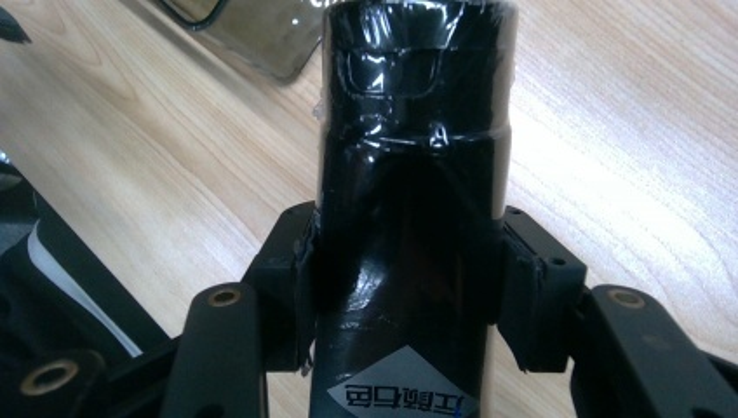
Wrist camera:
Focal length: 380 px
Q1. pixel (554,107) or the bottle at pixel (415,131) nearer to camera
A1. the bottle at pixel (415,131)

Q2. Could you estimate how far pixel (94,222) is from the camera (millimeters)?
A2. about 252 millimeters

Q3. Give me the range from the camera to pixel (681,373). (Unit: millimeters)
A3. about 50 millimeters

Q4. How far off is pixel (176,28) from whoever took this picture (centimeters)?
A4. about 23.4 centimeters

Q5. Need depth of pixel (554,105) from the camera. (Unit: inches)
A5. about 7.2 inches

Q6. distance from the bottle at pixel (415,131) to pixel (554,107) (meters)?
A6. about 0.143 meters

